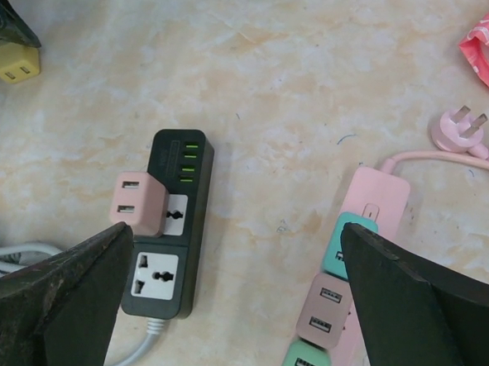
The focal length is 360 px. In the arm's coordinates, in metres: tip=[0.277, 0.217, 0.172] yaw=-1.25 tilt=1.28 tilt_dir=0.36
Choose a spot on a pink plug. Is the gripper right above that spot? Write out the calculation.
Pink plug: at (457, 130)
Spot straight below the gripper: (272, 282)
Offset right in the image ~ 0.158 m
Offset up in the image ~ 0.114 m
Image right, in the arm's axes = (cos(yaw), sin(yaw)) = (cos(-1.25), sin(-1.25)) = (0.315, -0.949)
Image up, in the arm's axes = (-sin(yaw), cos(yaw)) = (0.949, 0.315)
Move = offset right * image right + offset up * image up = 0.158 * (0.315, -0.949) + 0.114 * (0.949, 0.315) = (0.158, -0.114) m
Target = tip + move = (0.277, 0.217) + (0.158, -0.114) = (0.435, 0.103) m
Distance to move = sqrt(0.158**2 + (-0.114)**2) = 0.195 m
Lined up (within 0.02 m)? 0.195 >= 0.02, so no
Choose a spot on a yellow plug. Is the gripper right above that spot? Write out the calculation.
Yellow plug: at (16, 58)
Spot straight below the gripper: (272, 282)
Offset right in the image ~ -0.267 m
Offset up in the image ~ 0.234 m
Image right, in the arm's axes = (cos(yaw), sin(yaw)) = (cos(-1.25), sin(-1.25)) = (0.315, -0.949)
Image up, in the arm's axes = (-sin(yaw), cos(yaw)) = (0.949, 0.315)
Move = offset right * image right + offset up * image up = -0.267 * (0.315, -0.949) + 0.234 * (0.949, 0.315) = (0.138, 0.327) m
Target = tip + move = (0.277, 0.217) + (0.138, 0.327) = (0.415, 0.544) m
Distance to move = sqrt(0.138**2 + 0.327**2) = 0.355 m
Lined up (within 0.02 m)? 0.355 >= 0.02, so no
